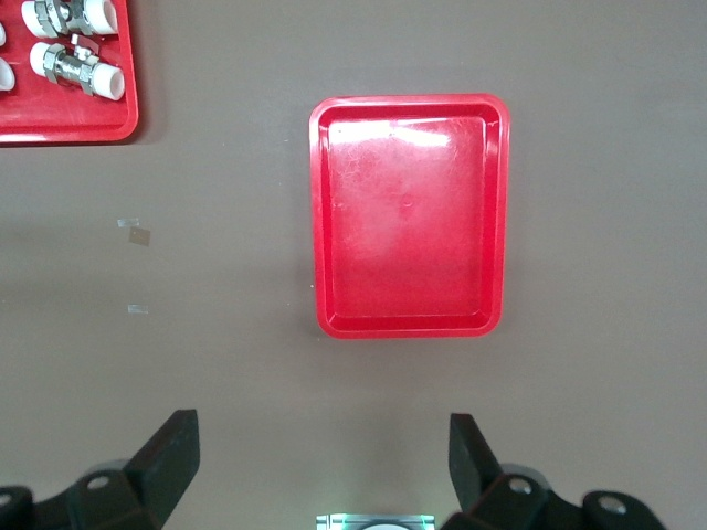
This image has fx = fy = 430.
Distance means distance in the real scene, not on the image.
**Question:** Determine the distance from the spot at pixel (588,366) to the spot at pixel (50,248).
**Answer:** ~0.828 m

**Question:** what depth is the spot at pixel (588,366) at
**Answer:** ~0.652 m

**Question:** what's the real distance the spot at pixel (275,93) to the spot at pixel (635,475)
**Answer:** ~0.813 m

**Question:** Check: the spot at pixel (50,248) nearer than 0.3 m to camera? Reply YES or NO.
**Answer:** NO

**Question:** How far away from the viewer does the spot at pixel (208,133) sit?
**Answer:** ~0.590 m

**Question:** What's the straight distance from the spot at pixel (621,116) over to the spot at pixel (579,380)?
**Answer:** ~0.390 m

**Question:** So which is further, the spot at pixel (275,93) or the spot at pixel (635,475)?
**Answer:** The spot at pixel (635,475)

